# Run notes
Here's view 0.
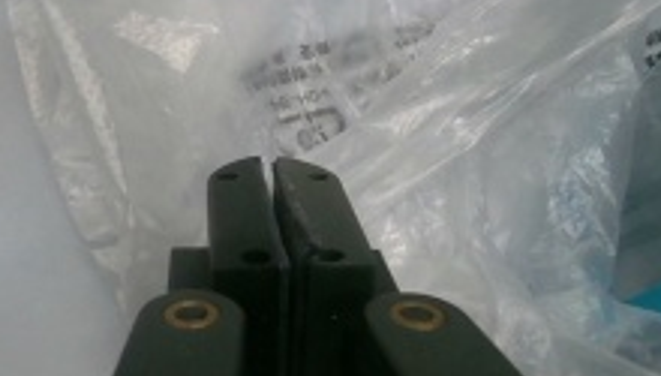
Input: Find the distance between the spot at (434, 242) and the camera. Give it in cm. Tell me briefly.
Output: Looks like 10.5 cm.
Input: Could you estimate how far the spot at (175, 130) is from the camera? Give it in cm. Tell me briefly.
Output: Close to 10.6 cm.
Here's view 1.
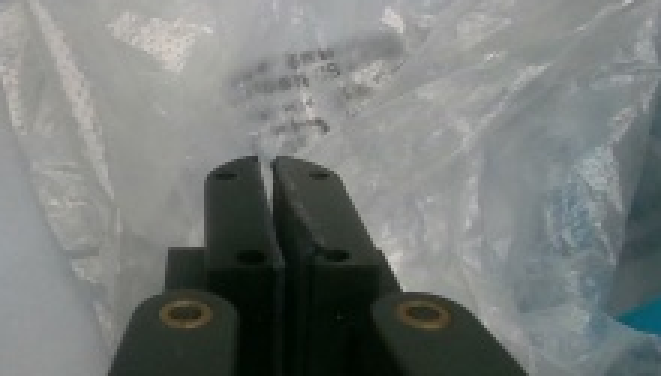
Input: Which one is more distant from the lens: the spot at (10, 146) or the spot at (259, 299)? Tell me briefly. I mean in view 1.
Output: Farther: the spot at (10, 146)
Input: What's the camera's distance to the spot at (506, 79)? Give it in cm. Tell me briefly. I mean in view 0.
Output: Around 12.0 cm.
